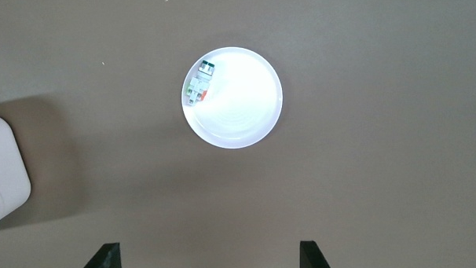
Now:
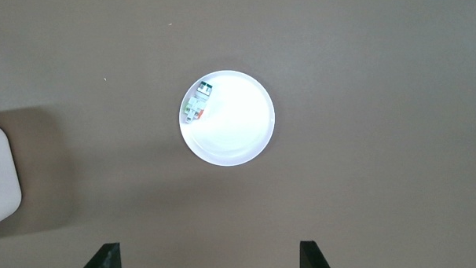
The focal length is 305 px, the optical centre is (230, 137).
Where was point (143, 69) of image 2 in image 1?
[141, 51]
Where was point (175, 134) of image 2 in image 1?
[178, 118]
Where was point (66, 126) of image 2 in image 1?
[68, 115]
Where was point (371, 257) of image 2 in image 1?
[390, 238]
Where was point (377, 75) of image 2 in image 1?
[394, 43]
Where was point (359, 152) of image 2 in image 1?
[375, 128]
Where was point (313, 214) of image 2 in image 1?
[326, 195]
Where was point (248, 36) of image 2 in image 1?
[251, 8]
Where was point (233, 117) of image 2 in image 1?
[238, 97]
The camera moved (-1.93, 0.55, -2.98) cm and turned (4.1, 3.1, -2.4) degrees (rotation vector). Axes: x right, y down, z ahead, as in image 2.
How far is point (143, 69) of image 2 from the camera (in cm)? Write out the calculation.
Match in image 1: (141, 51)
Lens distortion: small
With the camera's turn undone = (141, 51) rotated by (-4.1, -3.1, 2.4) degrees = (128, 69)
Shift in x = 128 − 143 = -15 px
Pixels from centre = 128 − 230 = -102 px
Depth = (focal length × move right − pixels from centre × move ahead) / shift = (305 × (-1.93) − (-102) × (-2.98)) / (-15) = (-588.65 − 303.96) / (-15) = -892.61 / (-15) = 59.5 cm
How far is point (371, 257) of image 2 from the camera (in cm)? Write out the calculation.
Match in image 1: (390, 238)
Lens distortion: small
With the camera's turn undone = (390, 238) rotated by (-4.1, -3.1, 2.4) degrees = (369, 266)
Shift in y = 266 − 257 = 9 px, too small to triangulate
Depth ≈ 63.4 cm
